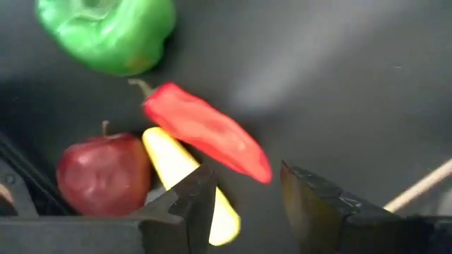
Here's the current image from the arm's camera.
Which side edge of the image, left or right, would the red fruit @ (104, 166) reach first if pushed sideways along the shortest route out? Answer: left
Knock the red fruit @ (104, 166) into the red pepper @ (184, 115): which way does the red pepper @ (184, 115) go on camera, right or left? Answer: right
